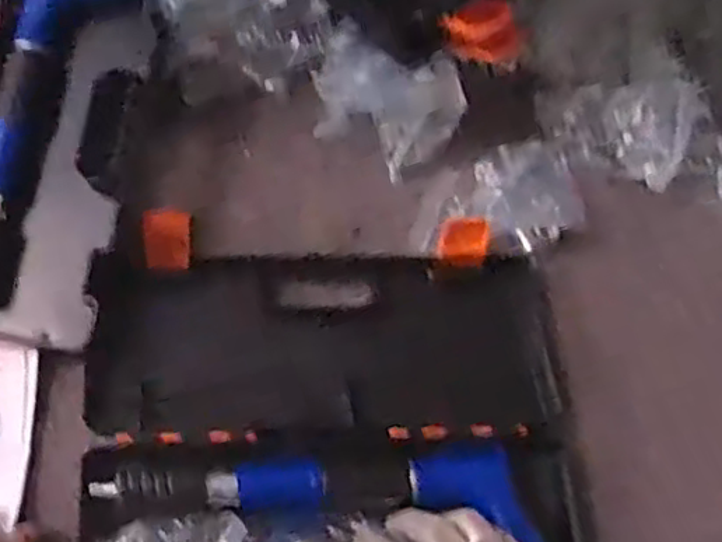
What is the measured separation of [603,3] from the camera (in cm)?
76.0

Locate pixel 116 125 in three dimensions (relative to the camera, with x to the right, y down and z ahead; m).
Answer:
(-0.181, -0.108, 0.602)

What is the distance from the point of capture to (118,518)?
555 mm

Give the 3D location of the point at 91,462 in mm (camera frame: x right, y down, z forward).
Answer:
(-185, 132, 560)

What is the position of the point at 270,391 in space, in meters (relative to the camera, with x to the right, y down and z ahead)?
(-0.066, 0.086, 0.599)

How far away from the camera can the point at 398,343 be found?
0.640 meters

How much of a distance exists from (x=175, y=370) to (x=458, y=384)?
0.679ft

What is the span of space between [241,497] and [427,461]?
0.441 feet

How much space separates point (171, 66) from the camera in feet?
2.212

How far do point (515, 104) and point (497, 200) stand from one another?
116 mm

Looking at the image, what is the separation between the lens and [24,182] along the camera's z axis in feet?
2.028

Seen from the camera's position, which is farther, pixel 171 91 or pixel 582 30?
pixel 582 30

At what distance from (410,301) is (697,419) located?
232 millimetres

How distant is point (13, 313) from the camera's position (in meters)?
0.600

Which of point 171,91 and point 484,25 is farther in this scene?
point 171,91

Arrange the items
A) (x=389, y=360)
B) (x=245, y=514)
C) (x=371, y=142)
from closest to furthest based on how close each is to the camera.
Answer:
(x=245, y=514) < (x=389, y=360) < (x=371, y=142)

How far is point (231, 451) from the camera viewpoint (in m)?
0.583

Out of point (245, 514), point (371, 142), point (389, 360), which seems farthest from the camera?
point (371, 142)

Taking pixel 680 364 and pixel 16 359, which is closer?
pixel 16 359

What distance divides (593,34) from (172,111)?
0.377 m

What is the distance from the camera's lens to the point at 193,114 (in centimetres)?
69.1

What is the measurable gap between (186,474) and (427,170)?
0.318 metres

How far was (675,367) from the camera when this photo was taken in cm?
68.8
